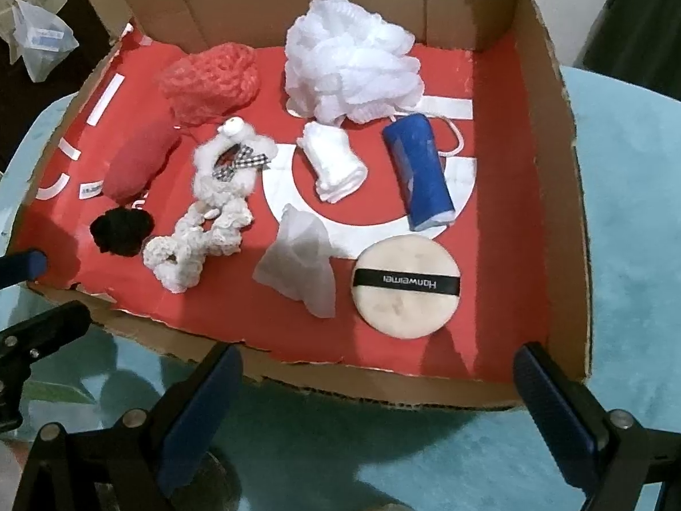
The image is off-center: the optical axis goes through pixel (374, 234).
What translation vector, in cm, points from the camera to the round powder puff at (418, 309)? Axes: x right, y down, z forward.

(2.0, 2.9, 16.6)

What would the coordinates of the blue roll be in the camera's reference frame (x right, y down, z forward), in cm?

(1.9, -6.4, 20.0)

